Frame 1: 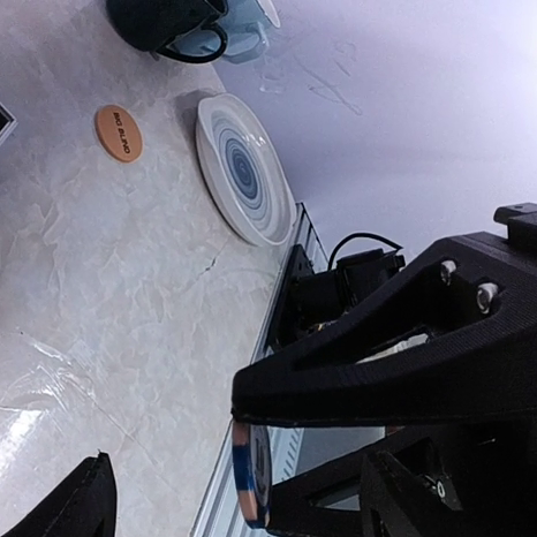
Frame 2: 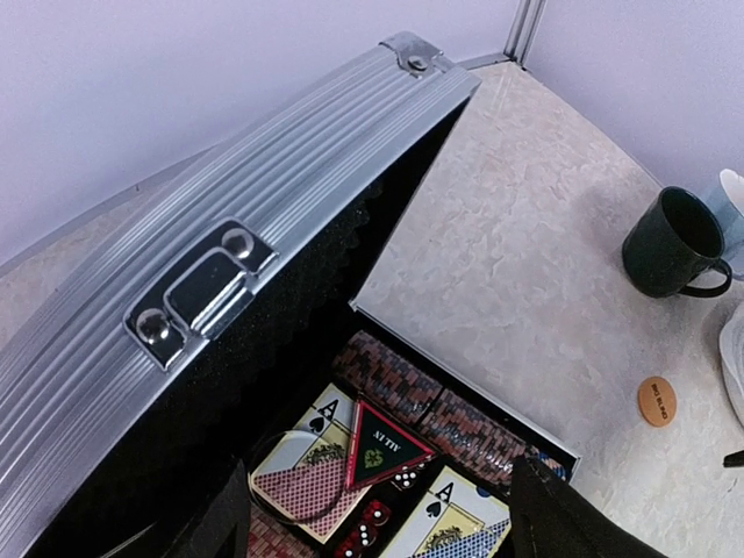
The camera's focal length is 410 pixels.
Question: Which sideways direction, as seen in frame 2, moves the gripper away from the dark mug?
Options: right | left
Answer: left

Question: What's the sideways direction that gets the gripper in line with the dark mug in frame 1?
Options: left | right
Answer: left

